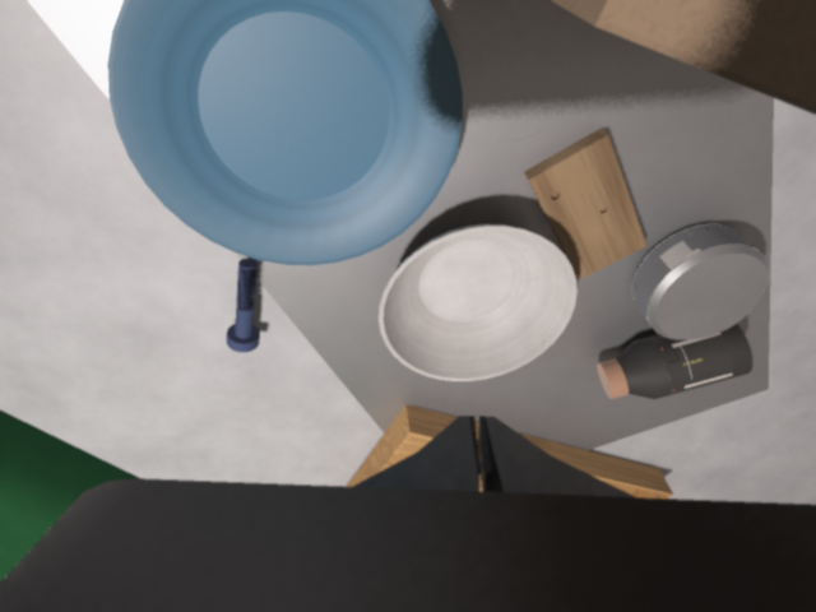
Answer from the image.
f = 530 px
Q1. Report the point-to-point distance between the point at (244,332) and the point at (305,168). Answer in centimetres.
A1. 12.5 centimeters

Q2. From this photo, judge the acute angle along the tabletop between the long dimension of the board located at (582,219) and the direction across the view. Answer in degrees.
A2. 59°

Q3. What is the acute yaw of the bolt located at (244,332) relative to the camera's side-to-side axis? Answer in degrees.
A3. 76°

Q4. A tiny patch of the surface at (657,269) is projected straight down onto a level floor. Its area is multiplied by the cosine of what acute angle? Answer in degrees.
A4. 90°

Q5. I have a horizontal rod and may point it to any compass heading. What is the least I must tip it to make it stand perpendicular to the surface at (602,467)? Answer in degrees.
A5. 0°

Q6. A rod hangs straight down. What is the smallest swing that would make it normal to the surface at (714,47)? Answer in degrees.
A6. 0°

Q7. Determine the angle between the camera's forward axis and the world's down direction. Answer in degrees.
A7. 40°

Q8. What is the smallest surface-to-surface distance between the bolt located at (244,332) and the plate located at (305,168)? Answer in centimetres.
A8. 0.8 centimeters

